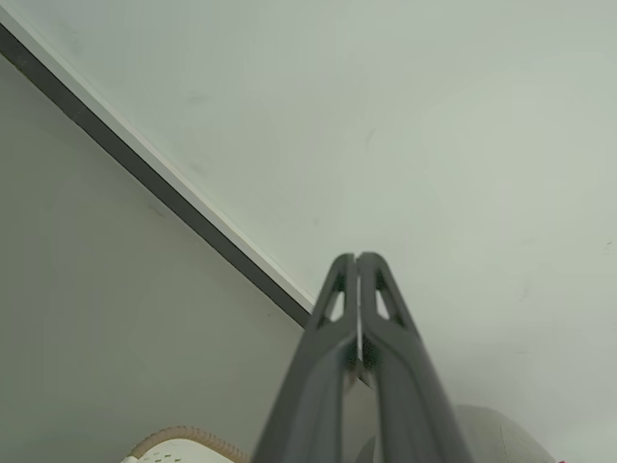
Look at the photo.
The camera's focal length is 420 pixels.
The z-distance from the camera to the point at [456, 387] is 933 mm.
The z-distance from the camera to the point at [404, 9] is 528 mm.
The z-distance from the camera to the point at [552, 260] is 699 mm.
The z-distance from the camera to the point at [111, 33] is 609 mm.
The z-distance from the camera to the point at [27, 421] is 454 mm.
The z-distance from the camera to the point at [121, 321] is 594 mm.
